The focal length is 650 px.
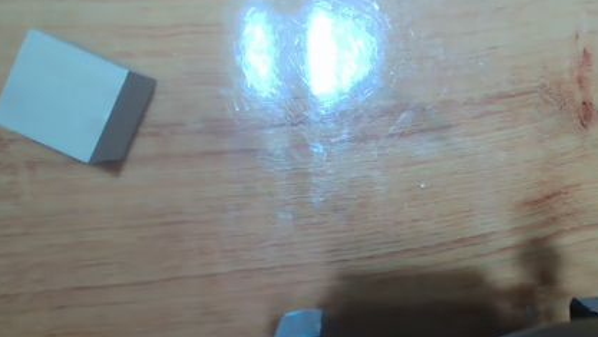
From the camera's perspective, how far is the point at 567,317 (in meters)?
0.419

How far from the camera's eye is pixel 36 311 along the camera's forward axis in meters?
0.437

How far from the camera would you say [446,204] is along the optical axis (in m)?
0.422

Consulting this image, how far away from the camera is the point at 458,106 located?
0.420m

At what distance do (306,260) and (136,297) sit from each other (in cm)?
11.4

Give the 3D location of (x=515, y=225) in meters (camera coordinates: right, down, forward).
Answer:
(0.142, 0.038, 0.420)

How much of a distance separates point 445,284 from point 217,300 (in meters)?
0.150

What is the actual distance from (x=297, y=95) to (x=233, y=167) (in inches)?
2.49

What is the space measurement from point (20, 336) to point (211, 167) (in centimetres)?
16.8

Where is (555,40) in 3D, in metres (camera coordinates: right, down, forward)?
(0.167, -0.083, 0.416)

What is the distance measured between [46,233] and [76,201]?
0.029 metres

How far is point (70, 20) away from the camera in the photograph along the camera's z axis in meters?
0.431

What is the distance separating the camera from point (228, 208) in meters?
0.429

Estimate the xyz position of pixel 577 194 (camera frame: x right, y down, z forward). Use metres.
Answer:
(0.182, 0.017, 0.418)

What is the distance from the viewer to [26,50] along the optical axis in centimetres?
37.2

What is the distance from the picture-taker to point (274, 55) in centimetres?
42.5

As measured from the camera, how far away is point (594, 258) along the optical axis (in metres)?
0.419

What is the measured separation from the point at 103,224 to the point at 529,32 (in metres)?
0.305
